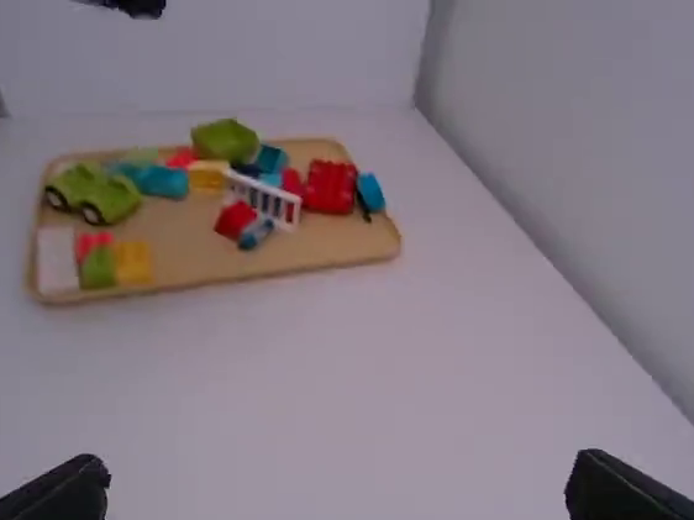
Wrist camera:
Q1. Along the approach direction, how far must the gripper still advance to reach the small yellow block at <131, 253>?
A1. The small yellow block at <131, 253> is 37.0 cm ahead.

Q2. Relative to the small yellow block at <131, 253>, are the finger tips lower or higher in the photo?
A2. In the photo, the finger tips appear lower than the small yellow block at <131, 253>.

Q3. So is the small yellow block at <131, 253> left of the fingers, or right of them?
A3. That's left.

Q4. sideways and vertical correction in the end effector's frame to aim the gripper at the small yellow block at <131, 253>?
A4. The in-plane displacement from the gripper axis to the small yellow block at <131, 253> amounts to 20.2 cm to the left and 8.9 cm down.

